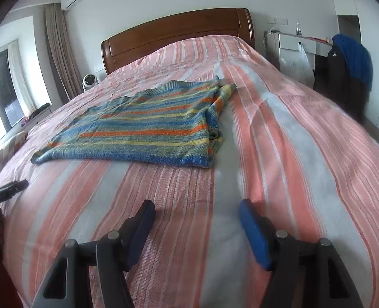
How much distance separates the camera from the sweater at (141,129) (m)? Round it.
0.21 m.
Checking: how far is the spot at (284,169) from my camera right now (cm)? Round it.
It's 12 cm away.
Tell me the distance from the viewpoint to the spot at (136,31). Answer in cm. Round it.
Close to 142 cm.
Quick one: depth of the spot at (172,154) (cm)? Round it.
Its depth is about 16 cm.
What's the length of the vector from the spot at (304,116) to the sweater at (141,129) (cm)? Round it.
Best guess: 22 cm.
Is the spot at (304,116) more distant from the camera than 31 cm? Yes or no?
No
